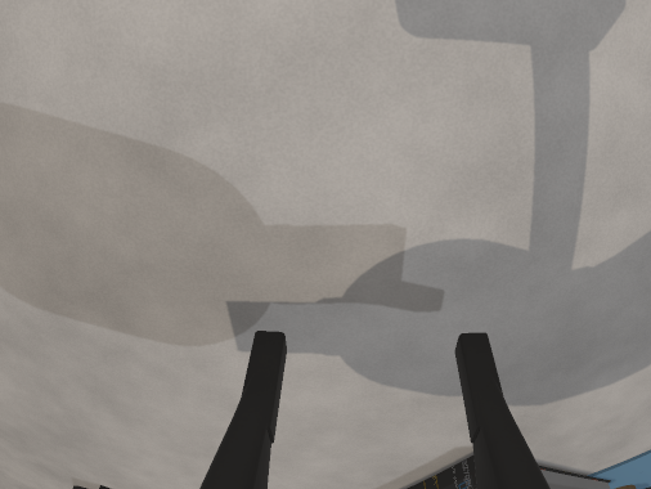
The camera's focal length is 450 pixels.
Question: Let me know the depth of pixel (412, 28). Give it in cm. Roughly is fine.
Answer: 9 cm, roughly.

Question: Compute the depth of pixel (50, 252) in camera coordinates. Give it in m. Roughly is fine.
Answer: It's 0.13 m away.

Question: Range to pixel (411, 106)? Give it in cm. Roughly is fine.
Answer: The camera is 10 cm from pixel (411, 106).

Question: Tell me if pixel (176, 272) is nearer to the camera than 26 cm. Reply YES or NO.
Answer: YES

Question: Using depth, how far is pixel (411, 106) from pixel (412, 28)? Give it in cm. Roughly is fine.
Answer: Close to 2 cm.

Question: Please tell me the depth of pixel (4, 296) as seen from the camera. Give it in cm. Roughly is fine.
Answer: The depth is 14 cm.

